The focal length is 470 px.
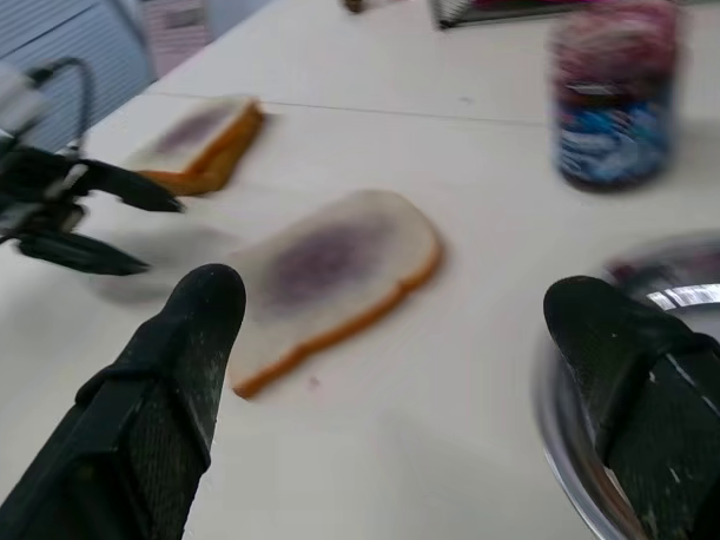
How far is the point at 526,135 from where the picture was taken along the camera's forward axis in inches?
12.30

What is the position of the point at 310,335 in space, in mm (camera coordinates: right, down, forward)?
(-26, 34, 242)

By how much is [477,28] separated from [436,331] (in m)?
0.362

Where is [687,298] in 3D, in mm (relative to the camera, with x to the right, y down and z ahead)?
(135, 12, 194)

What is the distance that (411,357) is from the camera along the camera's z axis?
22.4cm

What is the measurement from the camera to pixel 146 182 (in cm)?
33.9

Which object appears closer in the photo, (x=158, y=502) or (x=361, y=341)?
(x=158, y=502)

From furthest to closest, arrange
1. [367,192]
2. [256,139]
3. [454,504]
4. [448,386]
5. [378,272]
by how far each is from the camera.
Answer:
1. [256,139]
2. [367,192]
3. [378,272]
4. [448,386]
5. [454,504]

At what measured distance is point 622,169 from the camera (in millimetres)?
247

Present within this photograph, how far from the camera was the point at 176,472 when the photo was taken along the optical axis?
6.8cm

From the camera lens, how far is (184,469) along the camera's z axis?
0.071 m

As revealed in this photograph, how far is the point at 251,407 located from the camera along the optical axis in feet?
0.769

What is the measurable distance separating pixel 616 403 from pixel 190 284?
78mm

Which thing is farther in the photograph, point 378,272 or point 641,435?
point 378,272

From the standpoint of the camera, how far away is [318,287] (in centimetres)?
25.9

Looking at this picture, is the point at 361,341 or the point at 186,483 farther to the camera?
the point at 361,341

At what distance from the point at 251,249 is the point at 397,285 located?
11.5 centimetres

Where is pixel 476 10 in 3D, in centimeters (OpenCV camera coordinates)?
(12.0, -26.8, 47.6)

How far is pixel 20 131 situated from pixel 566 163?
0.326 meters

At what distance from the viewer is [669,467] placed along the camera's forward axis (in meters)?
0.066

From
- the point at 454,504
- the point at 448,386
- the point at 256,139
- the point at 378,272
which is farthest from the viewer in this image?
the point at 256,139

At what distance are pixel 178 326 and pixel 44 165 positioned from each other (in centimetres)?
29.6

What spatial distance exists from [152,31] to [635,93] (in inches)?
48.79
